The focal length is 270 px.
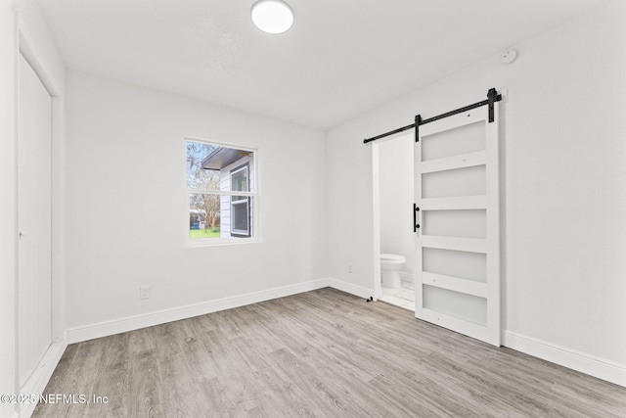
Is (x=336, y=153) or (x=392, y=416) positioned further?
(x=336, y=153)

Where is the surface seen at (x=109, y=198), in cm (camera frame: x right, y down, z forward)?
(-203, -11, 273)

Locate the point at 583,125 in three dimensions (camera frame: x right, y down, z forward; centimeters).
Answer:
(197, -61, 199)

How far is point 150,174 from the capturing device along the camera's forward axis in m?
2.96

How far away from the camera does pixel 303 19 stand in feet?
6.46

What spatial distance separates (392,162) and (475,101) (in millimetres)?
2364

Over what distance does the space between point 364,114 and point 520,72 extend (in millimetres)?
1849

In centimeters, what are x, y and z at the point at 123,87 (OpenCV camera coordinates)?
(-196, -125, 283)

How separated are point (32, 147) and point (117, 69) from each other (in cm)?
113

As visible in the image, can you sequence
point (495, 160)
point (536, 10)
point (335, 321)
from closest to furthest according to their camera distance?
point (536, 10), point (495, 160), point (335, 321)

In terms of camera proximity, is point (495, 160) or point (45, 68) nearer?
point (45, 68)

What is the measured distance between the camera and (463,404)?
5.47 feet

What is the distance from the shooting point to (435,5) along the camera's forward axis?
186 cm

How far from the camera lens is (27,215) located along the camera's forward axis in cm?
183

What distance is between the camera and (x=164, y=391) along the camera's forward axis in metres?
1.83

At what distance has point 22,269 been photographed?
1.71 meters

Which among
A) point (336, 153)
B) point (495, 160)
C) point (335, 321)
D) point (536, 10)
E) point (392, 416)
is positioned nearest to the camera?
point (392, 416)

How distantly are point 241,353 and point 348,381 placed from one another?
946 millimetres

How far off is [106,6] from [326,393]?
117 inches

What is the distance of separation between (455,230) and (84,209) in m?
3.62

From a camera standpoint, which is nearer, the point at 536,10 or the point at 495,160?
the point at 536,10

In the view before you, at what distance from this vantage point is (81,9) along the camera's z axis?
1877 mm

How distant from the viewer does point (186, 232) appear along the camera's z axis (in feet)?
10.5
